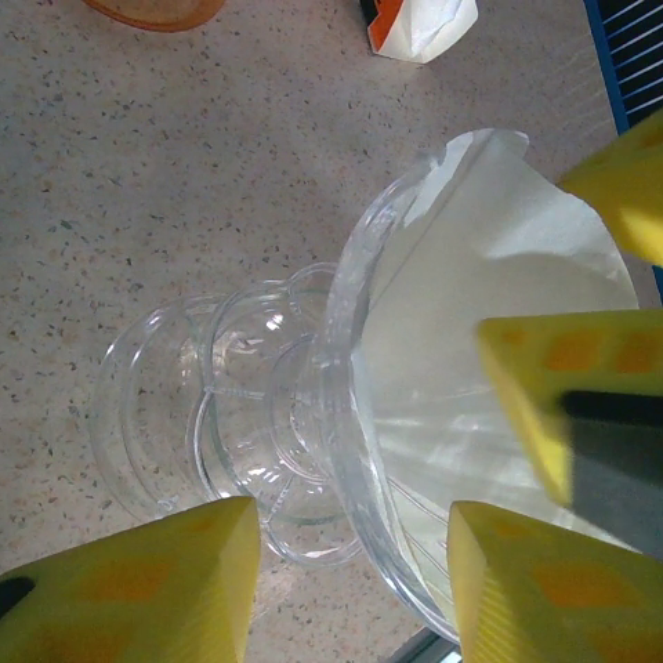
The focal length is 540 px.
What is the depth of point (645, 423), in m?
0.08
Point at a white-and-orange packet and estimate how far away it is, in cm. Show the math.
Position in the image: (421, 25)
Endpoints: (368, 31), (467, 31)
Size in pixels = 467 − 368 = 99 px
Physical size ≈ 6.9 cm
Depth = focal length × physical size / size in pixels = 540 × 6.9 / 99 = 37.6 cm
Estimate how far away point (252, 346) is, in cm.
27.4
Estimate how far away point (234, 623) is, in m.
0.08
